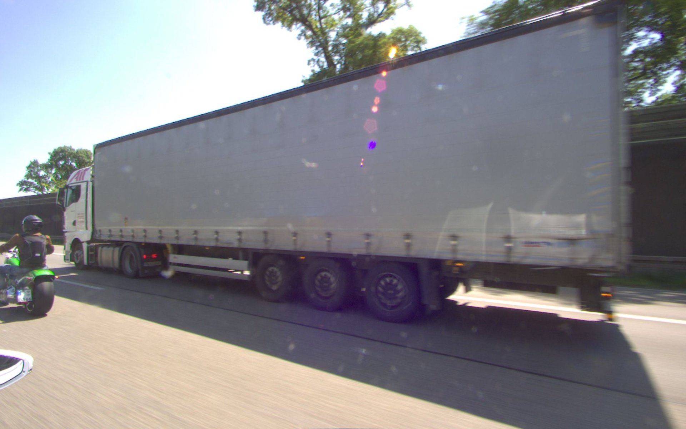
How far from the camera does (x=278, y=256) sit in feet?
24.3

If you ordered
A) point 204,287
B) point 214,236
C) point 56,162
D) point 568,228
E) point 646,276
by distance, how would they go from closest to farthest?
point 646,276, point 568,228, point 214,236, point 204,287, point 56,162

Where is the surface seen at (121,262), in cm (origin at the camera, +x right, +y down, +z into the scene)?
(-668, 119, 1056)

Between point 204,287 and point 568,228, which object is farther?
point 204,287

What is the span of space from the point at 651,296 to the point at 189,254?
1126 cm

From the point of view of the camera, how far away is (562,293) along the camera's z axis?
19.2 ft

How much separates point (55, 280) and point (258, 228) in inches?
131

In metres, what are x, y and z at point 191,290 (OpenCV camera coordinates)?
(-3.66, 1.60, 8.47)

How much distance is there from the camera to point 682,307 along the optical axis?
22.4 ft

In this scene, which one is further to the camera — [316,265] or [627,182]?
[316,265]

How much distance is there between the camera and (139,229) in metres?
9.76

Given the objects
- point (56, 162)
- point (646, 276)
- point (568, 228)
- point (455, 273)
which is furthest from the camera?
point (56, 162)

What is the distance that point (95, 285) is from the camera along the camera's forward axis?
9051 millimetres

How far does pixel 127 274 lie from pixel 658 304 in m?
13.9

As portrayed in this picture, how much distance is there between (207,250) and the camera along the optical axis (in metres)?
9.06

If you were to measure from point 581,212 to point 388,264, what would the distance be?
9.56ft

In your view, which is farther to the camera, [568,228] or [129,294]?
[129,294]

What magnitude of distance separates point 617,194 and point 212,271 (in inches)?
299

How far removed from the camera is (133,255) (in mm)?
10156

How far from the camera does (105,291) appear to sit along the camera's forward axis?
812cm

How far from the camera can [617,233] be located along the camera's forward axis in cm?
407

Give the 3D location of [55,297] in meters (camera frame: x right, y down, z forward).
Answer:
(-4.52, 1.16, 5.51)

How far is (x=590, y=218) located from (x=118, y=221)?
1164 cm
